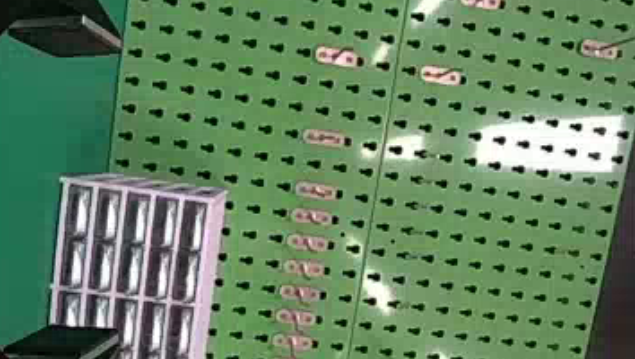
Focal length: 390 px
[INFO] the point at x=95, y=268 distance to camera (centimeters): 56
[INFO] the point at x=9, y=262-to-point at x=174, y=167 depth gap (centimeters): 25
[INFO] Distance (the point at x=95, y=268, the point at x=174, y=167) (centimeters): 23
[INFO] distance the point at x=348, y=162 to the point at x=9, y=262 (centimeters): 54
